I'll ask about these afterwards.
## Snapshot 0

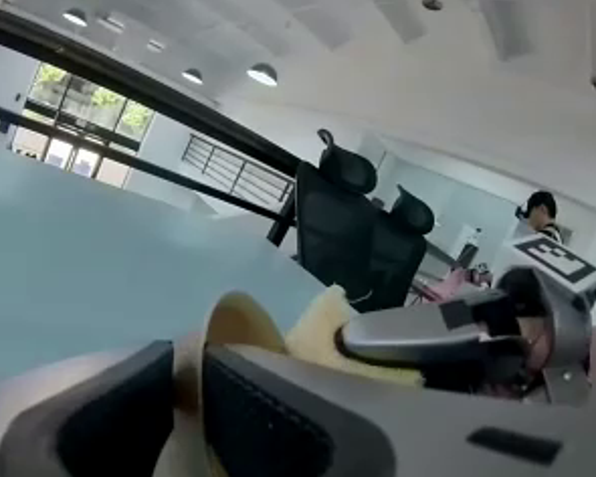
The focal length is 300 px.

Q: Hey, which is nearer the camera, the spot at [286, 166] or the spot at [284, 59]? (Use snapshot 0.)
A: the spot at [286, 166]
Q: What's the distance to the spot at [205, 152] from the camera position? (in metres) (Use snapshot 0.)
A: 6.19 meters
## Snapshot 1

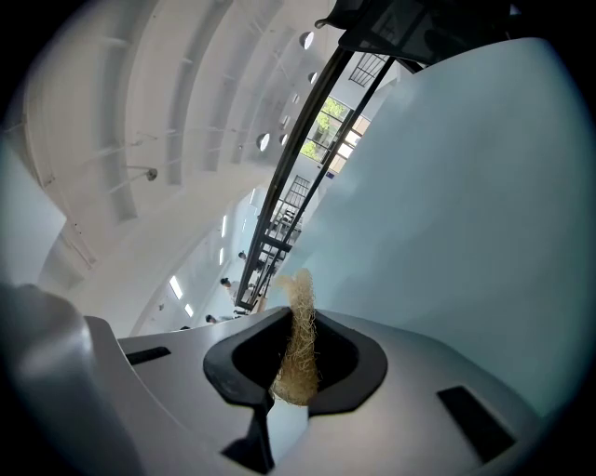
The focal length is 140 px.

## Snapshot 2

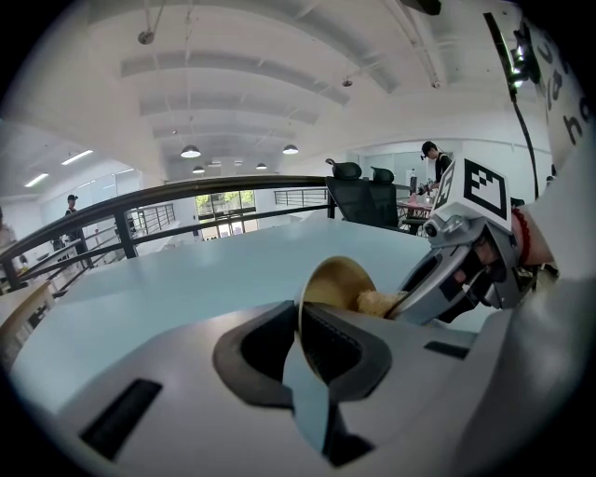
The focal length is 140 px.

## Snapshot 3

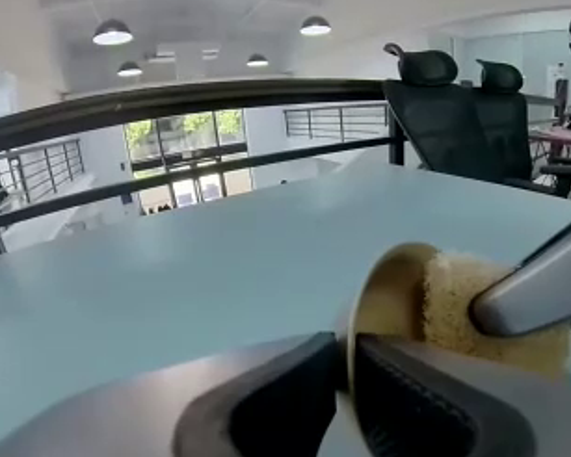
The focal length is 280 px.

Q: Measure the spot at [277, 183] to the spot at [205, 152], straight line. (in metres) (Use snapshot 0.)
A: 1.88 meters
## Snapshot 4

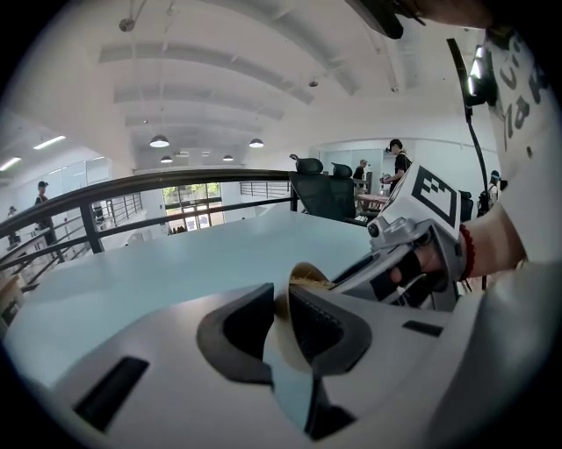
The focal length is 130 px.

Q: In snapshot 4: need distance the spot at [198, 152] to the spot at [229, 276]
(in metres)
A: 6.86 meters
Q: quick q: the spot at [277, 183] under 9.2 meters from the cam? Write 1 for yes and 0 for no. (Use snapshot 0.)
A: 1
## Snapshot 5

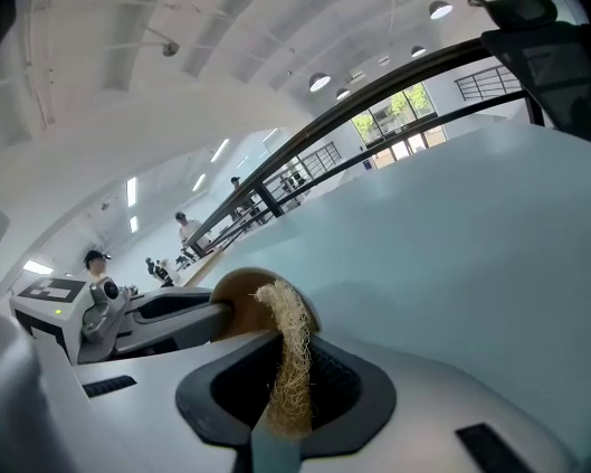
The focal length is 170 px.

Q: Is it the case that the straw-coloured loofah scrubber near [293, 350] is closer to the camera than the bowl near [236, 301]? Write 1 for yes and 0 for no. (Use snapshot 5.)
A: 1
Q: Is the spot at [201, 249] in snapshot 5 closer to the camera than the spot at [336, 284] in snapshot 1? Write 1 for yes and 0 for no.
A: 0
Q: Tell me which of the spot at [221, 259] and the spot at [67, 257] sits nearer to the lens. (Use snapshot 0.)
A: the spot at [67, 257]
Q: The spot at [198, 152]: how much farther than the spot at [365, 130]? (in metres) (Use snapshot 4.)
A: 2.31 meters
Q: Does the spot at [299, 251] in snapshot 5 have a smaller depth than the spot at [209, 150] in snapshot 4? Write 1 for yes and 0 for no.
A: 1
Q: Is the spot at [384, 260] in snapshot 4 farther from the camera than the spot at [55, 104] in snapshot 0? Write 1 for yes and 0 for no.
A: 0
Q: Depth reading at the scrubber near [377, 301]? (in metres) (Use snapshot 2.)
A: 0.12 meters
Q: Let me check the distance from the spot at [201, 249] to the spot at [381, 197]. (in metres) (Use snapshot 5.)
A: 2.09 meters
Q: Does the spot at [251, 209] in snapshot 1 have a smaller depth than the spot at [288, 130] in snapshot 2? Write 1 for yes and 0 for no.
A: 0
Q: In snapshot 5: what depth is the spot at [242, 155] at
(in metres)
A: 5.65 meters
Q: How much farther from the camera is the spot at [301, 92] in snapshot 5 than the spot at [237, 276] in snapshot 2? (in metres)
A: 4.44 meters
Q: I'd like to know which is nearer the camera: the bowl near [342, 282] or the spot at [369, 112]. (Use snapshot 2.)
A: the bowl near [342, 282]
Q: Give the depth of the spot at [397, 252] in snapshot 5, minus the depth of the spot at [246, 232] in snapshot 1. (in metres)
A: -6.04 meters
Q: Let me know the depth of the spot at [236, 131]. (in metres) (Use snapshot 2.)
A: 4.07 meters
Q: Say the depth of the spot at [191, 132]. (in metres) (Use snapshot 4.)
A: 3.99 meters
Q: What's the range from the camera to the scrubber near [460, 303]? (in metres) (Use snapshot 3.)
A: 0.12 meters
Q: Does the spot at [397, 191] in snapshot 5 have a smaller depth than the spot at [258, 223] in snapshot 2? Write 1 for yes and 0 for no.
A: 1
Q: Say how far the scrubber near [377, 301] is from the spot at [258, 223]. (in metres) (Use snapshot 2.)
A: 6.28 meters
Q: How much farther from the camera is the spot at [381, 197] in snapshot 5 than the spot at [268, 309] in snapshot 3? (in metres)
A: 0.07 meters
